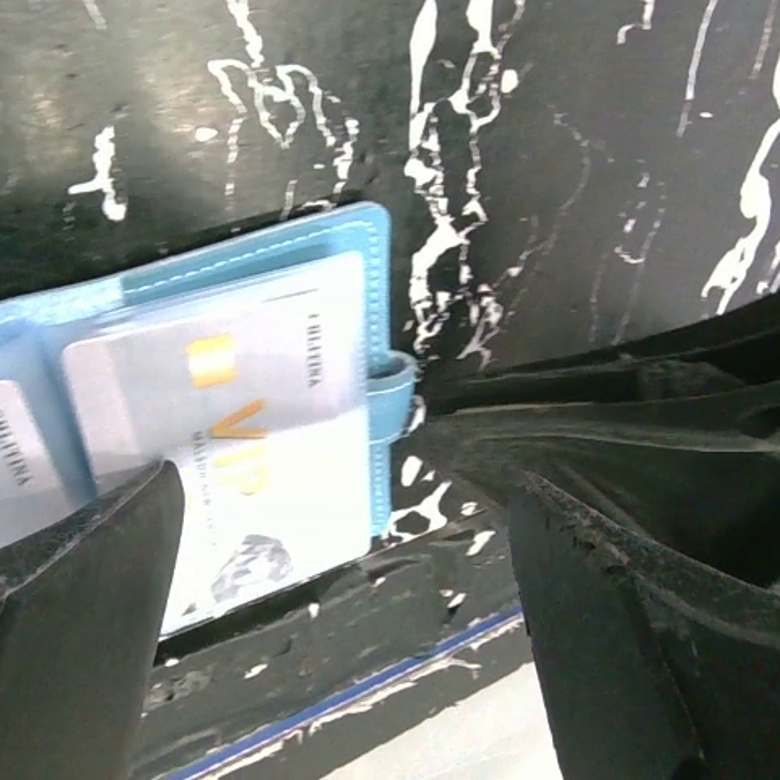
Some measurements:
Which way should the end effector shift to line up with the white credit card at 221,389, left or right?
I'm going with left.
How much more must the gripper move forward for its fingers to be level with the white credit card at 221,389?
0.01 m in the pointing direction.
